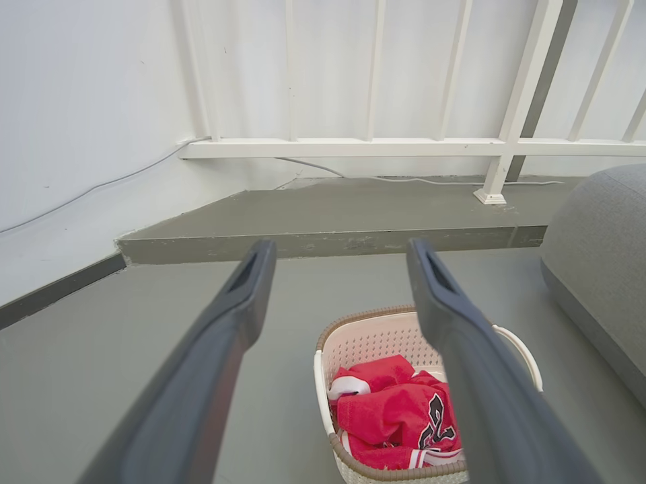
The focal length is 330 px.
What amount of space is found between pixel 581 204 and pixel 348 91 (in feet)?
2.336

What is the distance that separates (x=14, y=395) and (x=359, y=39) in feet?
3.744

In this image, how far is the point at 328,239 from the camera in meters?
0.843

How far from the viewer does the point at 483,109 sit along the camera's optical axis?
1.074 meters

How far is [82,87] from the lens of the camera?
60.5 cm

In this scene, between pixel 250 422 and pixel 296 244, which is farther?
pixel 296 244

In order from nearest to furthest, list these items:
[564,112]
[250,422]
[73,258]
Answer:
[250,422] → [73,258] → [564,112]

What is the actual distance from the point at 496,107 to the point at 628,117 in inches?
15.40

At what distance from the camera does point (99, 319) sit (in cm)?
69.4

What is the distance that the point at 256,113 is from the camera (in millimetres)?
936

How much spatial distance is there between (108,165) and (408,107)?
868mm

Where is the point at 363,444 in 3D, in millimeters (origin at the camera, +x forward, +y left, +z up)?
(433, -53, -268)

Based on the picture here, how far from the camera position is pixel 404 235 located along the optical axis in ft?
2.789

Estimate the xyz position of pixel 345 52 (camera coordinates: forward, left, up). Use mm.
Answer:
(946, -68, 568)

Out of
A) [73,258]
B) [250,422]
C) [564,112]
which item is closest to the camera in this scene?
[250,422]

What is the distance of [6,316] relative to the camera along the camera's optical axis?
2.191 feet

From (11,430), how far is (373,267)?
2.454 ft

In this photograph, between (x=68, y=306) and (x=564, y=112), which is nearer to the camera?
(x=68, y=306)

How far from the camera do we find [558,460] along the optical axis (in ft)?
0.158

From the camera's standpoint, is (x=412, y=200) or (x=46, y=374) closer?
(x=46, y=374)

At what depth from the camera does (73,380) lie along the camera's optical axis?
582 mm

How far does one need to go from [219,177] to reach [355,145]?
0.399m

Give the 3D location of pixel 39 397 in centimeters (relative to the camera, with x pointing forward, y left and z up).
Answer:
(55.5, 48.9, -26.9)
